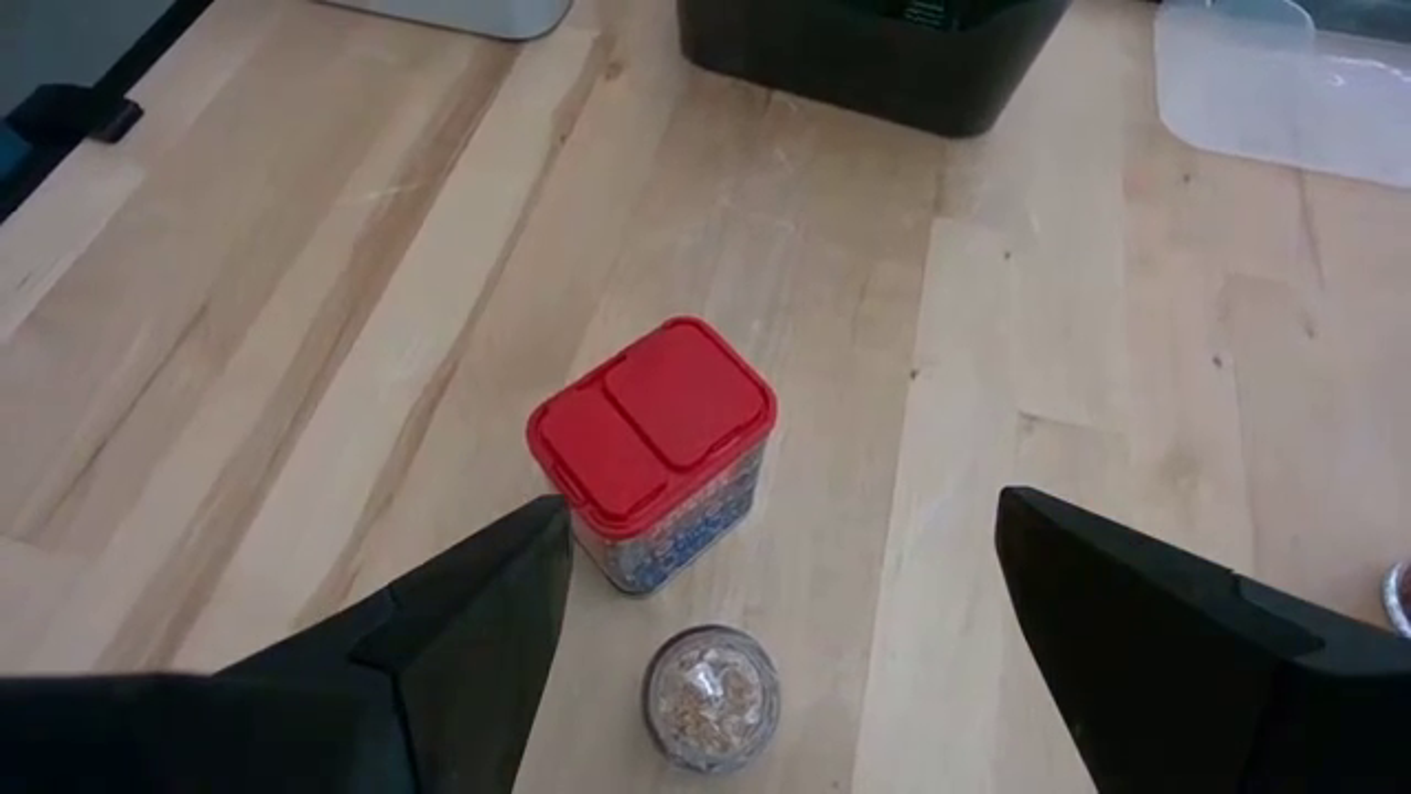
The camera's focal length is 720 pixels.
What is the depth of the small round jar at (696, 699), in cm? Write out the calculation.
Actual size ≈ 3.7 cm
Edges: (642, 699), (779, 699)
Size in the image = 779 - 642 = 137 px
Depth = focal length * actual size / size in the image = 720 * 3.7 / 137 = 19.4 cm
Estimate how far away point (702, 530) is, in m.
0.255
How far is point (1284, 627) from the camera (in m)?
0.065
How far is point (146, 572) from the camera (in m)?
0.256
